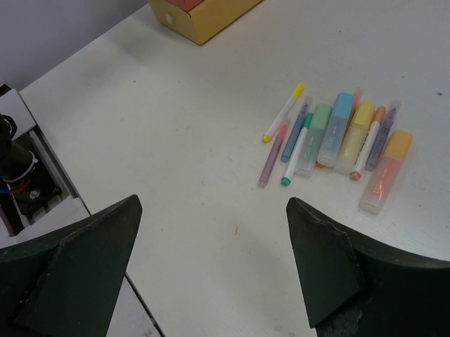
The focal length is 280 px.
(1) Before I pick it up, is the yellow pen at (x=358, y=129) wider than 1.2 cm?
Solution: Yes
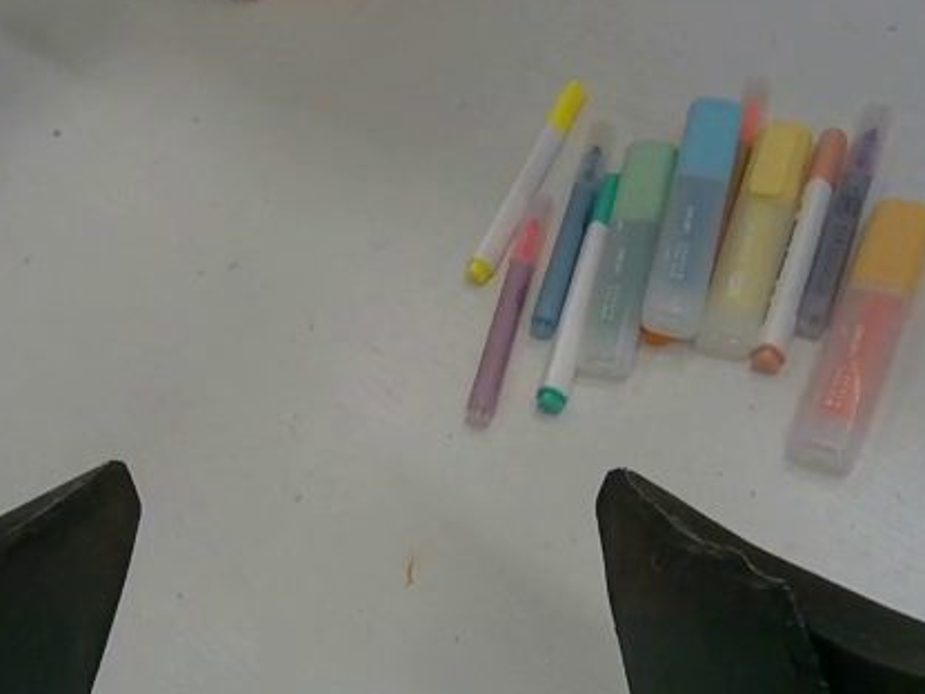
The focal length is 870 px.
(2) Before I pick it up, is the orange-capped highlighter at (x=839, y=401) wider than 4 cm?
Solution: No
